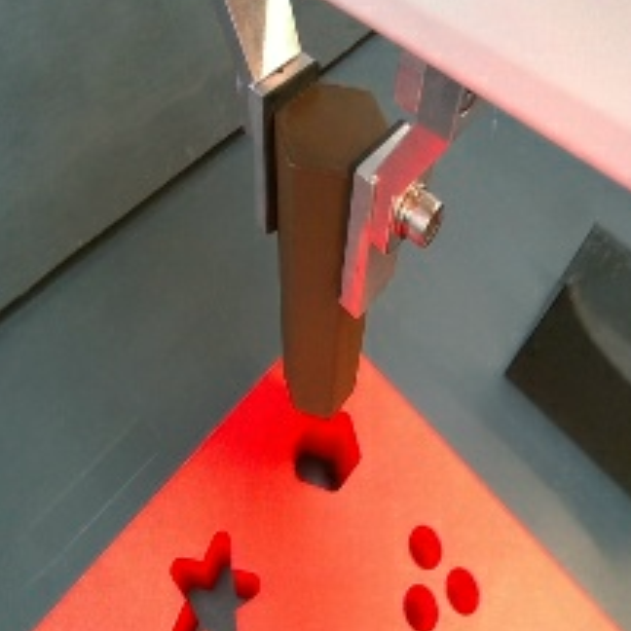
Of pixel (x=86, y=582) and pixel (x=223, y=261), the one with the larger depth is pixel (x=223, y=261).
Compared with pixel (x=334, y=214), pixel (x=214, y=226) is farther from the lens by 210 mm.
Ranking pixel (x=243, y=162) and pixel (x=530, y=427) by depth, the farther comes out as pixel (x=243, y=162).
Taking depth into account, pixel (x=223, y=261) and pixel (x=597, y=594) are 272 mm apart.
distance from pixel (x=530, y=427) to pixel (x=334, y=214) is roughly 224 mm
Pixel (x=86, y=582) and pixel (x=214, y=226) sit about 206 mm from each other.
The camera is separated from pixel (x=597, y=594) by 252 mm.
